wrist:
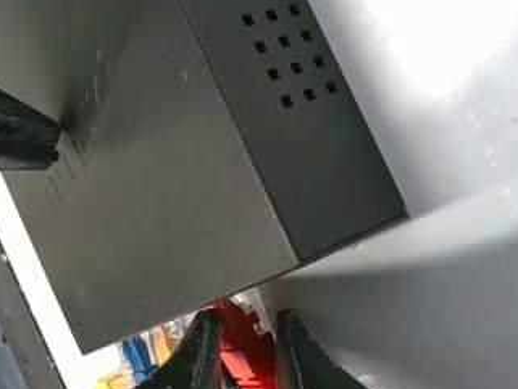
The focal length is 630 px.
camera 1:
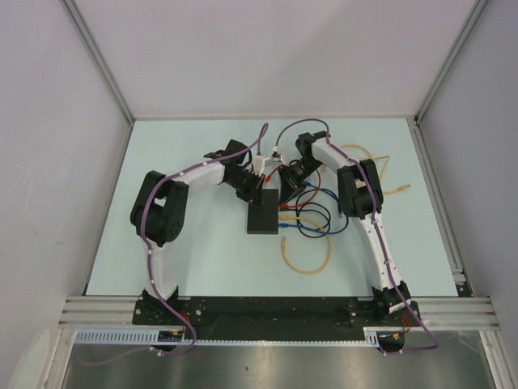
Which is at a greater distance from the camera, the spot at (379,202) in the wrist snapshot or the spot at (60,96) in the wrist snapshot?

The spot at (60,96) in the wrist snapshot.

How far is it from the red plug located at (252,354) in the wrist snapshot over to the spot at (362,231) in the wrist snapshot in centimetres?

5.6 cm.

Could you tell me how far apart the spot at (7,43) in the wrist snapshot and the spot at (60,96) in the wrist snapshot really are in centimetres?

3.5 cm.

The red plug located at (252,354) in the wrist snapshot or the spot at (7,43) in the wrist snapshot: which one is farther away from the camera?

The spot at (7,43) in the wrist snapshot.

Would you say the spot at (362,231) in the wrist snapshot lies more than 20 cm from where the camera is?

No.

